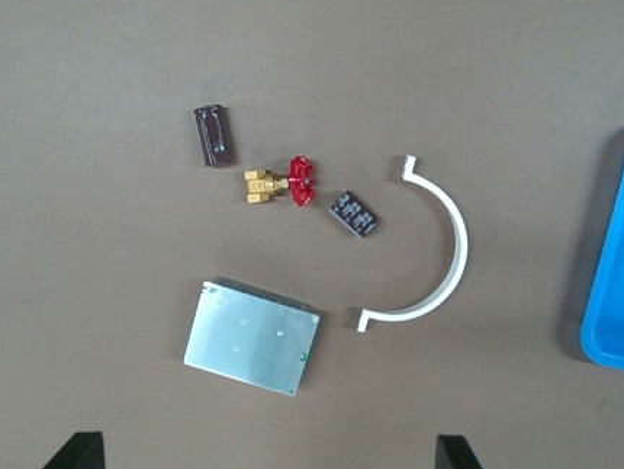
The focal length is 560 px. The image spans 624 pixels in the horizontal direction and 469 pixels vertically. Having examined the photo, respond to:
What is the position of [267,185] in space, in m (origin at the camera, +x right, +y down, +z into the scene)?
(-0.047, -0.052, 0.600)

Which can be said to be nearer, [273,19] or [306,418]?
[273,19]

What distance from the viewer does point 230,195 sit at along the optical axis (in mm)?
627

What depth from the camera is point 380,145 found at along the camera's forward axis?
613 mm

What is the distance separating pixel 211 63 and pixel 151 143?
0.11 metres

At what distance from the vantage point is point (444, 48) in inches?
23.47

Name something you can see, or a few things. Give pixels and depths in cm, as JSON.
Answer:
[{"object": "valve", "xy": [283, 183], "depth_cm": 59.9}, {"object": "dark capacitor", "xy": [215, 135], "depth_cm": 59.4}]

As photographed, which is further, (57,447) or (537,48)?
(57,447)

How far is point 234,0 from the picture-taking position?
598 mm

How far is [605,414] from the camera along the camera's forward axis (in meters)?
0.65

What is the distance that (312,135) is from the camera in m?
0.61

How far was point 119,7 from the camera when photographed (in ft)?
1.98

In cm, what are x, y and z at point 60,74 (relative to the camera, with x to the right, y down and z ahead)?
(-27.6, -17.5, 61.6)

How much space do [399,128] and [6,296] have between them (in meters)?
0.49

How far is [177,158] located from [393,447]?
1.376 feet

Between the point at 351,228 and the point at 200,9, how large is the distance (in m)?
0.28

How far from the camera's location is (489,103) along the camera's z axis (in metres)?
0.60

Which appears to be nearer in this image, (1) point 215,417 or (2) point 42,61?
(2) point 42,61
